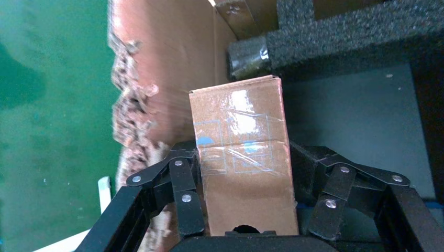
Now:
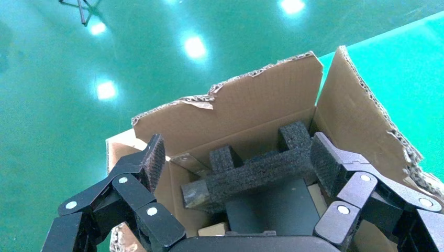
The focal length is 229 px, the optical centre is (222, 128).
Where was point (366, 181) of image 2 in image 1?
on the gripper
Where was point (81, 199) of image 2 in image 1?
on the gripper
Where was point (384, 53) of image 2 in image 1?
out of view
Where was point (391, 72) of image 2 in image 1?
out of view
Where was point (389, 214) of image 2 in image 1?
on the gripper
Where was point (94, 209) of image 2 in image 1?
on the gripper
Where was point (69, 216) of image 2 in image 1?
on the gripper
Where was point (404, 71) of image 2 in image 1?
out of view
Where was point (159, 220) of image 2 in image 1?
on the gripper
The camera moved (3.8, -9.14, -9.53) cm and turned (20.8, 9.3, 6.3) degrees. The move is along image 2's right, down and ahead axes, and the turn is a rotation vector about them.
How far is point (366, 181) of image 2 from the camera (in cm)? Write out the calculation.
In image 1: it moves with the camera, so can't triangulate
Estimated depth ≈ 10.4 cm
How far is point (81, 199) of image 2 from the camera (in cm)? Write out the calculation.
In image 1: it moves with the camera, so can't triangulate
Estimated depth ≈ 9.5 cm
